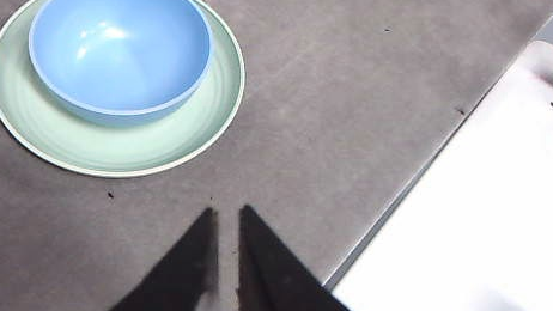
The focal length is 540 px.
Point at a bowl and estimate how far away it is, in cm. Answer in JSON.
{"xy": [121, 44], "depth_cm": 46.7}
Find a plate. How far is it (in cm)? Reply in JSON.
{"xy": [210, 116], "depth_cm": 43.5}
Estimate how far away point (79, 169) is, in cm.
38.5
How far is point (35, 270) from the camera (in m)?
0.362
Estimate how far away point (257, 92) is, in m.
0.473
